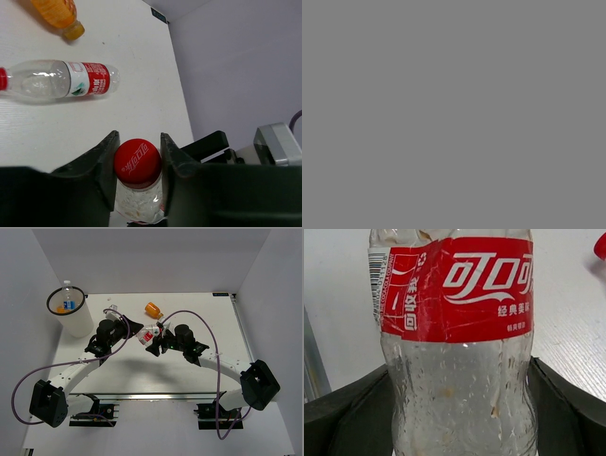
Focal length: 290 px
The red-labelled bottle at (x=458, y=298) lies at roughly 10 centimetres from the camera.
